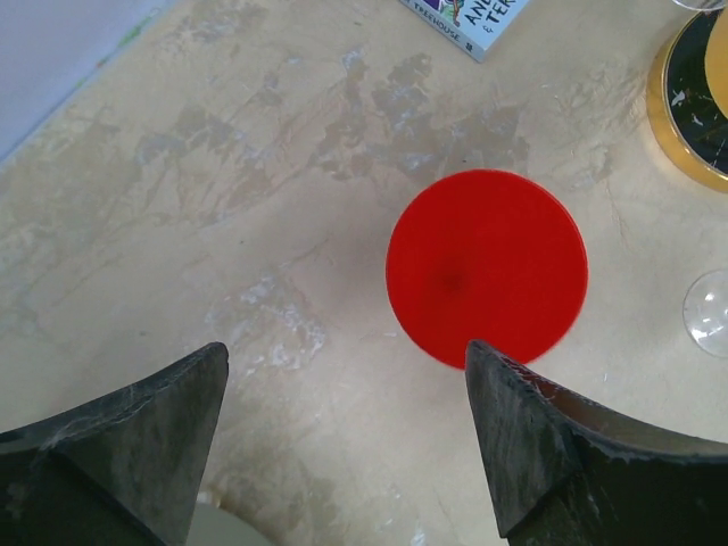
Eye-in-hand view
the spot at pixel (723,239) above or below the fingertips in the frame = above
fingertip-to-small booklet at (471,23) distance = 0.31 m
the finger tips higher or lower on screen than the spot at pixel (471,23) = lower
